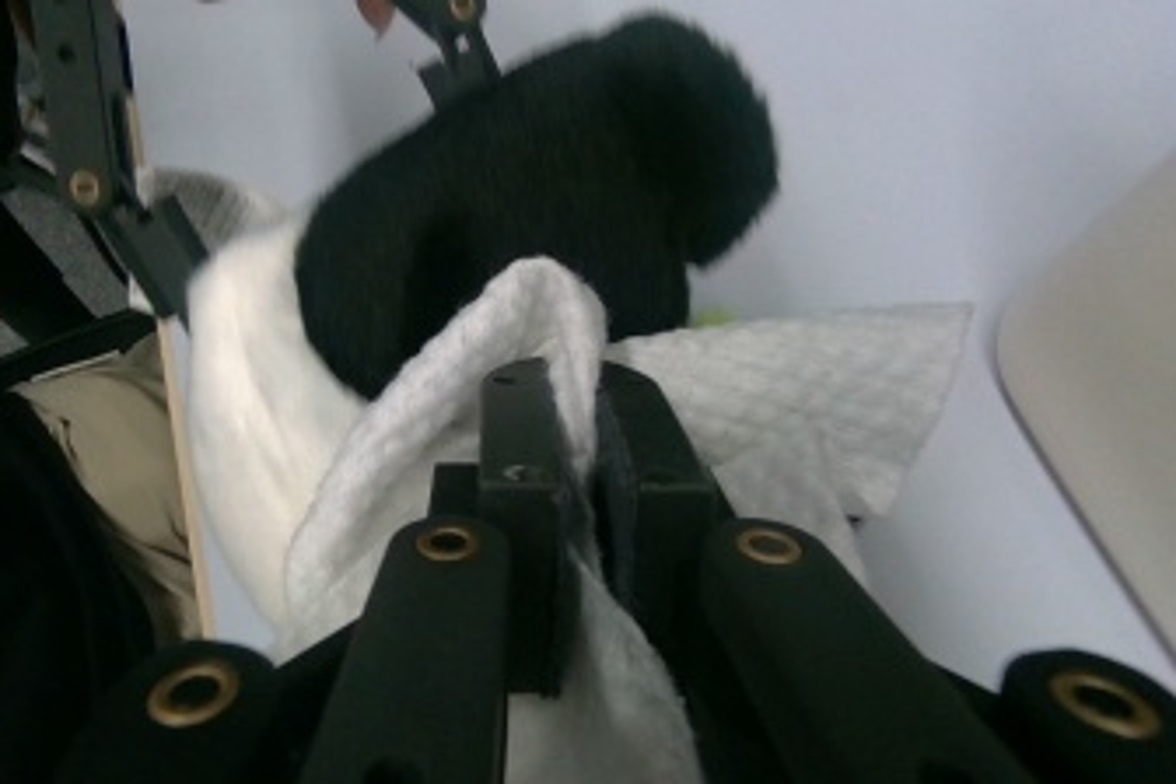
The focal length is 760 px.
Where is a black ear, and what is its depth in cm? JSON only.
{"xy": [596, 166], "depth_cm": 12.8}
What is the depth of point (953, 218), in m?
0.269
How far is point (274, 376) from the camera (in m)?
0.128
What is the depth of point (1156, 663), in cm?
21.9
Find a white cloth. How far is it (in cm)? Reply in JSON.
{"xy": [810, 397], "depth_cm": 12.7}
